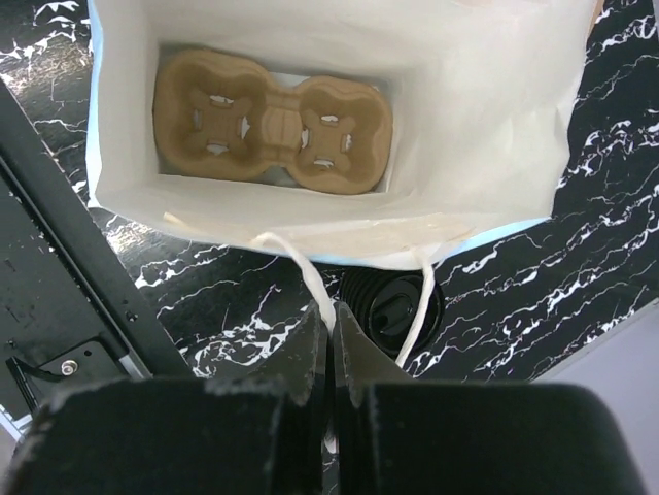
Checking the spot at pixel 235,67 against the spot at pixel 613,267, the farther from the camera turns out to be the spot at pixel 613,267.
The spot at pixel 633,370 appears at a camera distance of 58.8 cm.
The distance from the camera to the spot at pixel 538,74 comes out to 20.5 cm.
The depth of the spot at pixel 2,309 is 36.8 cm.
